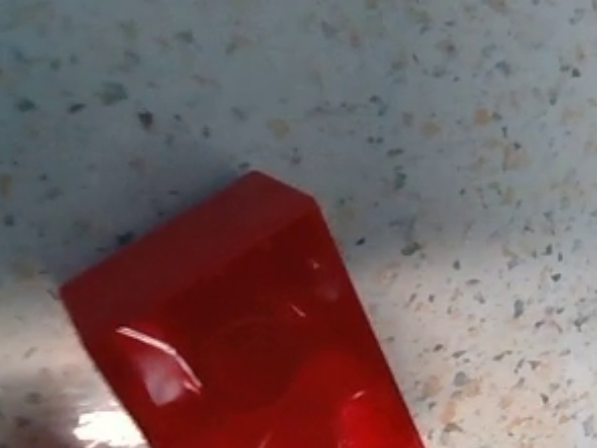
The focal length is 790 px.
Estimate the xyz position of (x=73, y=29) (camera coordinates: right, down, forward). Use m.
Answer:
(-0.028, -0.024, 0.098)

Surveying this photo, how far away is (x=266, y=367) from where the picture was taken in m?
0.097

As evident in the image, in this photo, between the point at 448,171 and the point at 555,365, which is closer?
the point at 448,171

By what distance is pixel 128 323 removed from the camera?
88 mm

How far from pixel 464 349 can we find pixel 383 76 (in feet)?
0.165

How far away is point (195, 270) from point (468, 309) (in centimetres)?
6.1

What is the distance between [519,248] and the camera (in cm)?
13.8

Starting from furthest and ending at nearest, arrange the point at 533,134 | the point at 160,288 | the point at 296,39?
the point at 533,134, the point at 296,39, the point at 160,288

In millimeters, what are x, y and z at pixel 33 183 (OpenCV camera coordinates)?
(-35, -5, 101)

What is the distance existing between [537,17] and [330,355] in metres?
0.065

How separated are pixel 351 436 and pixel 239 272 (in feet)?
0.096

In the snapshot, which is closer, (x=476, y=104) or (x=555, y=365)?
(x=476, y=104)

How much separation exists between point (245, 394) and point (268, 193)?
0.084 ft

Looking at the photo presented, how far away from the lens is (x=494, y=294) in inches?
5.45

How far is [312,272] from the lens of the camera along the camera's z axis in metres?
0.096

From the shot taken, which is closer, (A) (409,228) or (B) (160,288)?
(B) (160,288)

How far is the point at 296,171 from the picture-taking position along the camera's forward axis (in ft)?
0.383

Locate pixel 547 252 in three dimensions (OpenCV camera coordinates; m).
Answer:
(0.043, 0.005, 0.141)

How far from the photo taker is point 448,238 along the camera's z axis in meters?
0.131

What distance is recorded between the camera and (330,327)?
0.099m

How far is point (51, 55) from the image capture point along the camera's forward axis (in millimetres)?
98

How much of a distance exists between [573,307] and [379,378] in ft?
0.192

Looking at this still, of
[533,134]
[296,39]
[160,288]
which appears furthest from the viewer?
[533,134]
